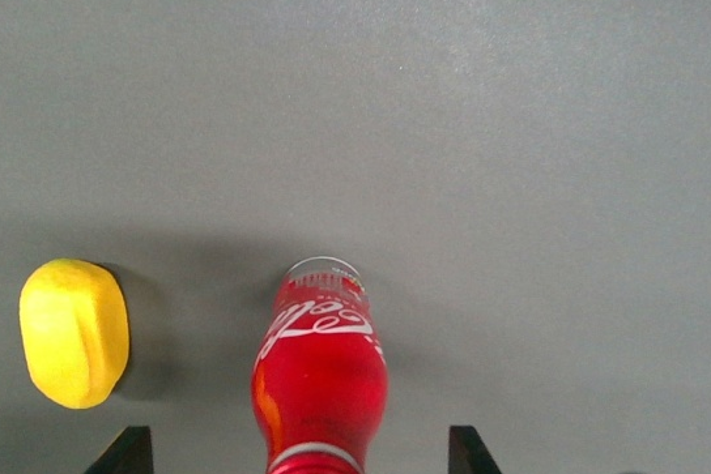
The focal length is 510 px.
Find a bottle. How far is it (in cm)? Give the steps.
Pixel: (318, 387)
Edges: (256, 416), (380, 416)
Apparent size = 380 - 256 = 124 px
Physical size ≈ 3.7 cm
Depth = focal length · physical size / apparent size = 510 · 3.7 / 124 = 15.2 cm
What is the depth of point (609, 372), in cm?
29.7
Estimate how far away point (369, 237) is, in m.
0.28
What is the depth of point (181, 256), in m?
0.28
